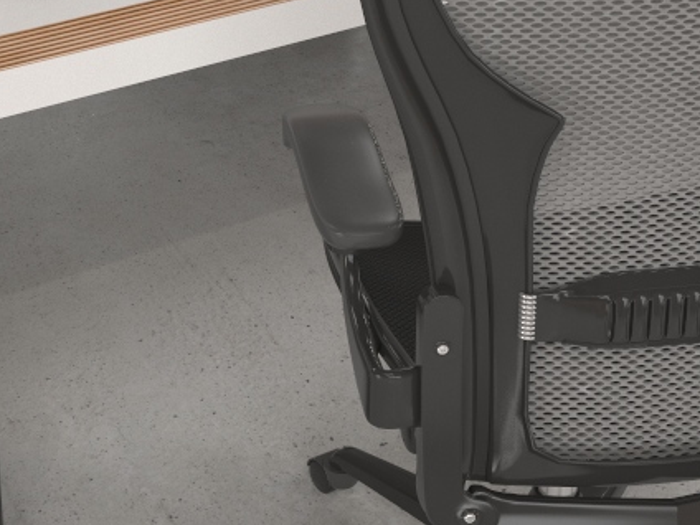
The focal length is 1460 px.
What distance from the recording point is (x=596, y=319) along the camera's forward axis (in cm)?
134

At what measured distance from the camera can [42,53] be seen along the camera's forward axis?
5.20 feet

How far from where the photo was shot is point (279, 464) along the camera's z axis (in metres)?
2.16

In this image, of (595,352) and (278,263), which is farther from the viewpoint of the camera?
(278,263)

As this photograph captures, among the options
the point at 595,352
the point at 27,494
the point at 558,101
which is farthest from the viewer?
the point at 27,494

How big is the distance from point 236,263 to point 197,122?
24.9 inches

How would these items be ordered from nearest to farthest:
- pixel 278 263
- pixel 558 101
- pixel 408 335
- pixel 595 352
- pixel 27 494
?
pixel 558 101, pixel 595 352, pixel 408 335, pixel 27 494, pixel 278 263

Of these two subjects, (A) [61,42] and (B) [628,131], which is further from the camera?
(A) [61,42]

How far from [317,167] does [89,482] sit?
830 mm

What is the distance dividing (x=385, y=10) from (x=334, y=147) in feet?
1.01

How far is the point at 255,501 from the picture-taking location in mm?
2083

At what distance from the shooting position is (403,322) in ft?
5.16

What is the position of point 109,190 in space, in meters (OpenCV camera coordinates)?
(-0.48, -0.15, 2.93)

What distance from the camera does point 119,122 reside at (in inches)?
126

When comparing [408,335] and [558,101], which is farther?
[408,335]

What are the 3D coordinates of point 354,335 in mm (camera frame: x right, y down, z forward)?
(3, 71, 1406)

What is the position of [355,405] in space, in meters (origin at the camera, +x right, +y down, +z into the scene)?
(0.01, 0.22, 2.29)

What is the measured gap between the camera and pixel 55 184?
2947mm

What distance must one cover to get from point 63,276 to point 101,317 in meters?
0.17

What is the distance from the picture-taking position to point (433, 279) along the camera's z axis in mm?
1349

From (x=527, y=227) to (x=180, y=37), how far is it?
56 cm

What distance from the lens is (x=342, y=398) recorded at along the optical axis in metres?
2.31

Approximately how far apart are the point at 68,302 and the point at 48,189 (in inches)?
17.9
